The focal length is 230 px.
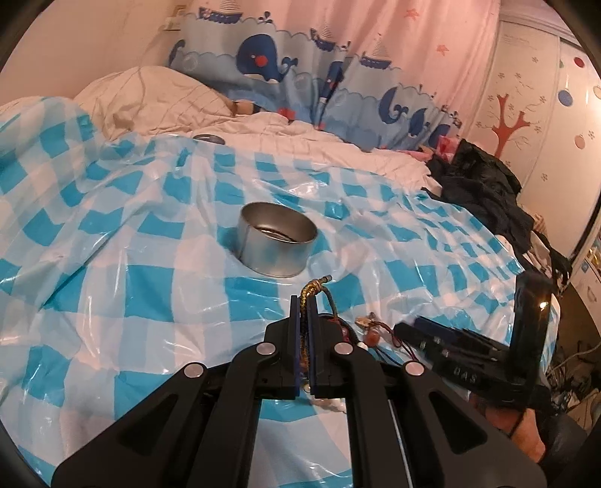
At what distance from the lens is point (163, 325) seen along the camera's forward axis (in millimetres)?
179

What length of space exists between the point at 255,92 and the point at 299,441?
1.148 meters

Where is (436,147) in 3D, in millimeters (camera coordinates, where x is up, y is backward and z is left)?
(646, -1246, -917)

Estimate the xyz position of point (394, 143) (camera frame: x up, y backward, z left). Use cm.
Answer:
(55.7, -111.3, -52.7)

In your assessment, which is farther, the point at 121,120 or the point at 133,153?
the point at 121,120

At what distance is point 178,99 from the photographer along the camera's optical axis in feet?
2.252

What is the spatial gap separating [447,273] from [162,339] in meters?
0.447

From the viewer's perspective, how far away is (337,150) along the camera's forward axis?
0.803 metres

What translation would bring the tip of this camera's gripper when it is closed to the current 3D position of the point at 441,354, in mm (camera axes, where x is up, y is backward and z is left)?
(-52, -12, -113)

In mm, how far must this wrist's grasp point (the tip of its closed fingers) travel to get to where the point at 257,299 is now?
111

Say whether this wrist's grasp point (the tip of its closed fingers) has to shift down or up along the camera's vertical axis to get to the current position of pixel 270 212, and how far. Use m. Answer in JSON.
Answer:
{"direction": "up", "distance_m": 0.080}

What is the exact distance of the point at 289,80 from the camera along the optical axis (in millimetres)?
850

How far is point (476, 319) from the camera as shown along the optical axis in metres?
0.275

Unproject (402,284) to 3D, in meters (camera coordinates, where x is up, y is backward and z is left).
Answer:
(-0.054, -0.289, -0.141)

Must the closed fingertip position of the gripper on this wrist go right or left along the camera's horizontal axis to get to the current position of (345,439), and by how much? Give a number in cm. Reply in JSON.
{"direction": "right", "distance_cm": 3.7}

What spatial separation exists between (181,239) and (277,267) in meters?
0.117

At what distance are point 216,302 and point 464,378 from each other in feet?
0.739

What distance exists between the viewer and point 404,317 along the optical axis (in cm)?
26.2

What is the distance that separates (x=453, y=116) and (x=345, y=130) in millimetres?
901

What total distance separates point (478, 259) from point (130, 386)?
0.740 metres

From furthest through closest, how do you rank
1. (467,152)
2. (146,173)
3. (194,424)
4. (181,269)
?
1. (467,152)
2. (146,173)
3. (181,269)
4. (194,424)

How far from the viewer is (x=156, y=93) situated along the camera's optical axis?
58.0 cm

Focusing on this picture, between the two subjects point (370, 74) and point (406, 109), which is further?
point (406, 109)

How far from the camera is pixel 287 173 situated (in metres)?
0.557

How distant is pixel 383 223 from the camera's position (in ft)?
1.339

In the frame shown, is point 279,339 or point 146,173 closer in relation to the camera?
point 279,339

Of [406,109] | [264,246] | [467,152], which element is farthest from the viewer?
[406,109]
